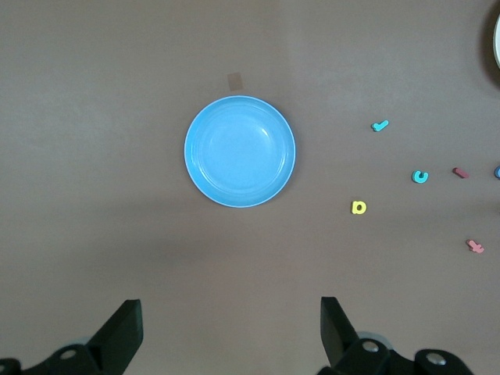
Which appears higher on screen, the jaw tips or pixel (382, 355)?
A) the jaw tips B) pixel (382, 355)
A
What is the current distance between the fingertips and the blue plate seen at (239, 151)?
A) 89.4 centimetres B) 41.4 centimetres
B
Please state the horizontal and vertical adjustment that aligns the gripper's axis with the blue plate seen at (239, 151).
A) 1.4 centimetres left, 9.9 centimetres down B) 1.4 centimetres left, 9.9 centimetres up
B
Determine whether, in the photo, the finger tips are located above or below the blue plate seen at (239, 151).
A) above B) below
B
